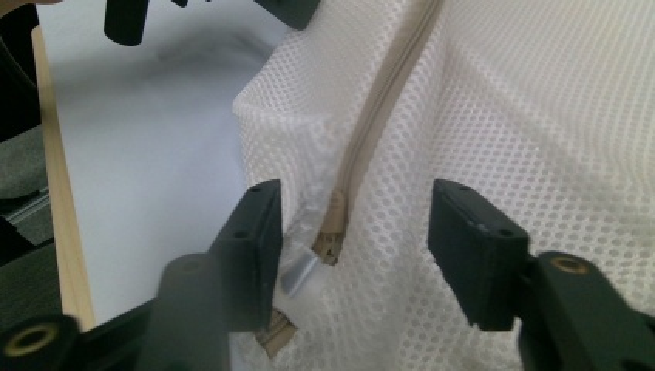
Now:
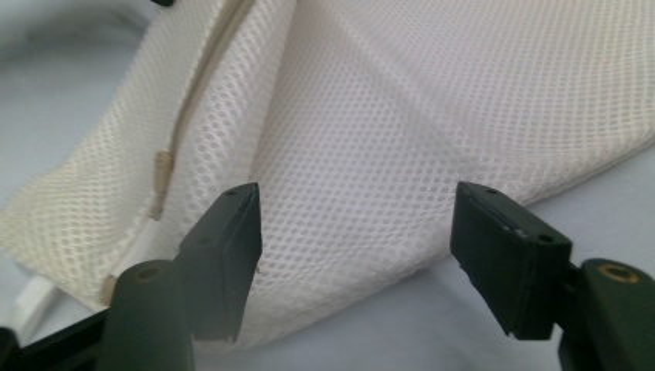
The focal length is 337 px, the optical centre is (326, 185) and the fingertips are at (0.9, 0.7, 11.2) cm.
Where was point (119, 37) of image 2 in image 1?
[242, 60]
